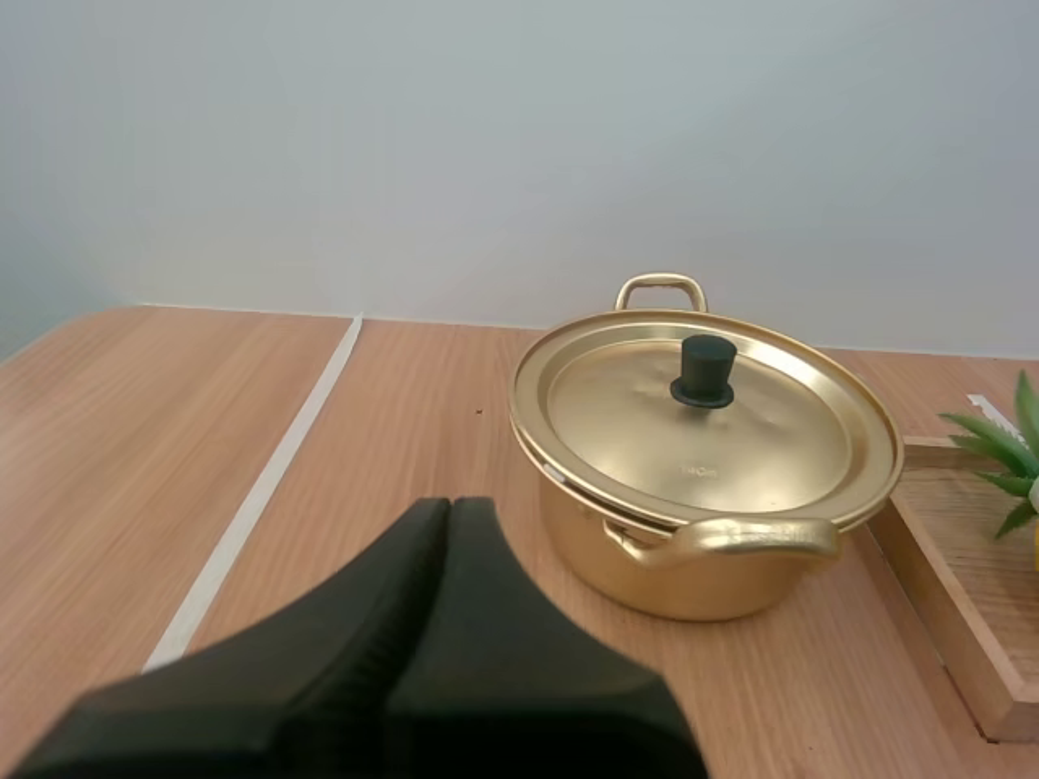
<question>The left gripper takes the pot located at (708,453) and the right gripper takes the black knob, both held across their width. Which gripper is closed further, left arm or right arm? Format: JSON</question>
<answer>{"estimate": "right arm"}</answer>
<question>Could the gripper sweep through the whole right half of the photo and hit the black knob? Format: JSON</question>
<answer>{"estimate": "yes"}</answer>
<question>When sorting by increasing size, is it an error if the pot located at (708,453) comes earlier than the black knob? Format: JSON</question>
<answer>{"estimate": "yes"}</answer>
